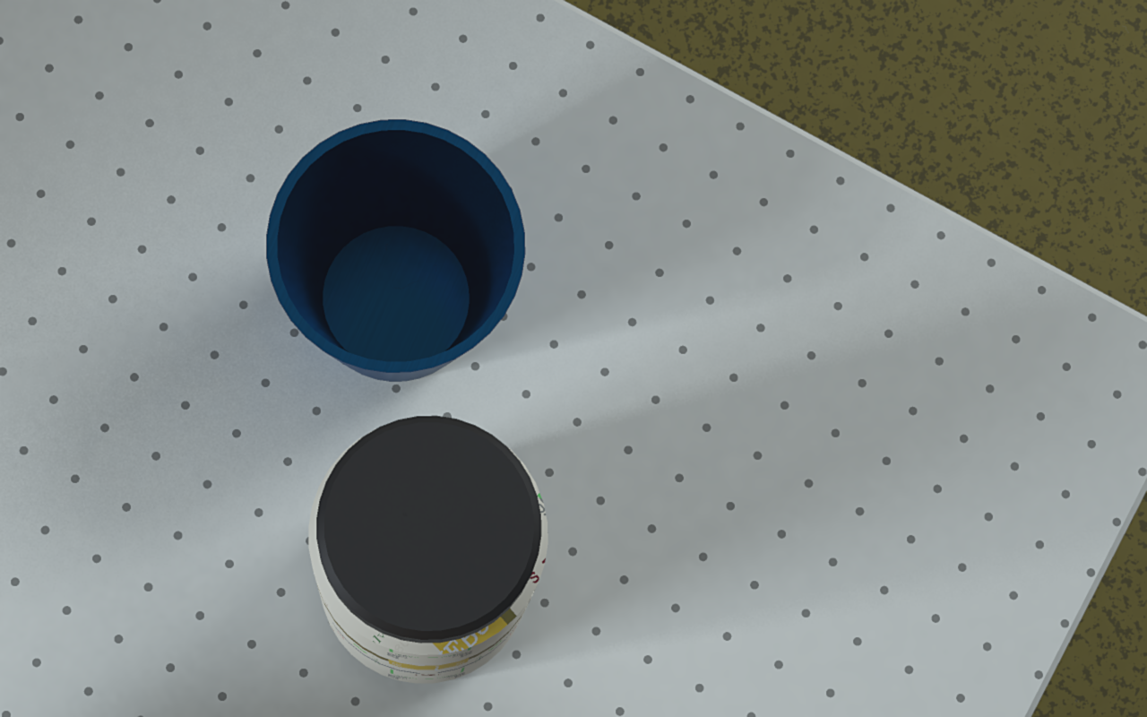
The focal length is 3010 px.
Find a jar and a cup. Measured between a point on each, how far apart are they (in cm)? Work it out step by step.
Jar: pixel (426, 548), depth: about 73.5 cm
Cup: pixel (395, 247), depth: about 88.4 cm
Offset across the image: about 8.1 cm
Depth offset = 88.4 - 73.5 = 14.9 cm
Straight-line distance = sqrt(offset across the image^2 + depth offset^2) = sqrt(8.1^2 + 14.9^2) = 17.0 cm
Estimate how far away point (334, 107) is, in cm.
89.4
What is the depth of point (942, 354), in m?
0.892
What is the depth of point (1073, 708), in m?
1.486
